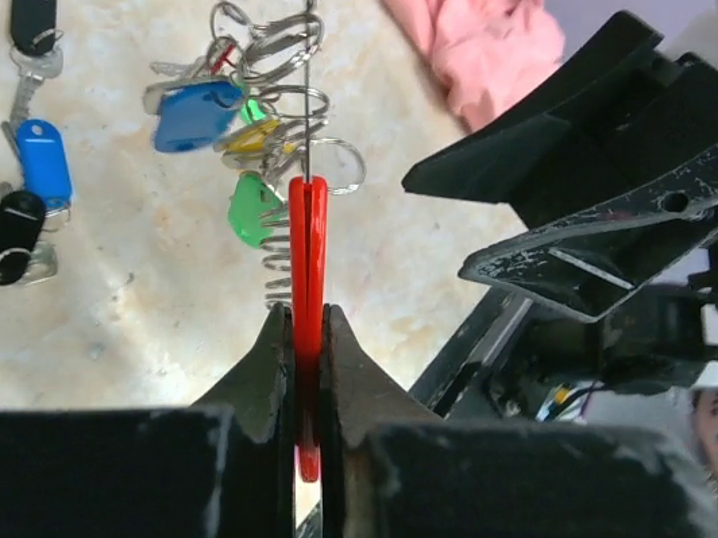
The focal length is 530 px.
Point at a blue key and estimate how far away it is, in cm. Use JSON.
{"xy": [41, 155], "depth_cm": 27.1}
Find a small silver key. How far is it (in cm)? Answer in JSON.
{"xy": [35, 68], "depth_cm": 28.1}
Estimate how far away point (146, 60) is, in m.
0.327
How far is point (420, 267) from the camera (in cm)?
45.4
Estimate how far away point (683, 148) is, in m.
0.210
